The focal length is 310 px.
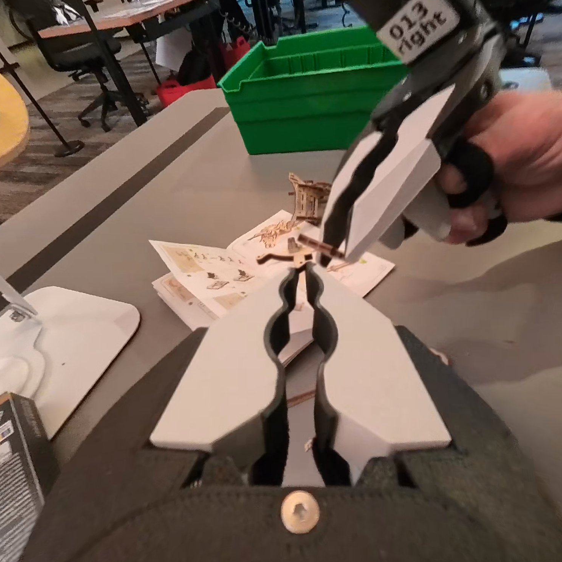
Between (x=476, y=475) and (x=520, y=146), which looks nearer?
(x=476, y=475)

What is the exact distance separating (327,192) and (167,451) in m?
0.339

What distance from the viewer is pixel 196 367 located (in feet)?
0.267

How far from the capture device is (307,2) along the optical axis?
5.109 m

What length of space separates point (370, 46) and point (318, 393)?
2.049 feet

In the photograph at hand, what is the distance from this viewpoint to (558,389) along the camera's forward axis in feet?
0.611

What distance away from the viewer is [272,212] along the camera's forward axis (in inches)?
15.36

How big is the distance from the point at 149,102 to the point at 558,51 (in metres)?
3.541

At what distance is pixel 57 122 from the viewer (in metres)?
3.412

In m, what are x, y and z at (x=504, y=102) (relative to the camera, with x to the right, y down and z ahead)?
(0.132, -0.104, 0.178)

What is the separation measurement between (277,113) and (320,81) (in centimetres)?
7.3

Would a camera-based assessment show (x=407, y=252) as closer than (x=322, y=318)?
No

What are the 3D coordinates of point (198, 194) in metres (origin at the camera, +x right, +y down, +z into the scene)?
(-0.115, -0.122, 0.457)

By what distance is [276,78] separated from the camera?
0.408m

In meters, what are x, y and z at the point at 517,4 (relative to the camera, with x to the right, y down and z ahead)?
(1.359, -1.574, 1.760)

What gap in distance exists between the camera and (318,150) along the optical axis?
47.4cm

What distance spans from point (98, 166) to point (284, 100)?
0.377 meters

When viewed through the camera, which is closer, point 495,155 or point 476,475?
point 476,475

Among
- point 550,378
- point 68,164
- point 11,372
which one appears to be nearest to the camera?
point 550,378

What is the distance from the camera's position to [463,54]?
15.9 cm

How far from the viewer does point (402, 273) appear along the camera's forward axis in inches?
11.08

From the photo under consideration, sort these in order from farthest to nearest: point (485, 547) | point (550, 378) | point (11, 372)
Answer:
point (11, 372)
point (550, 378)
point (485, 547)

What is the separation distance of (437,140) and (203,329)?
0.132 m
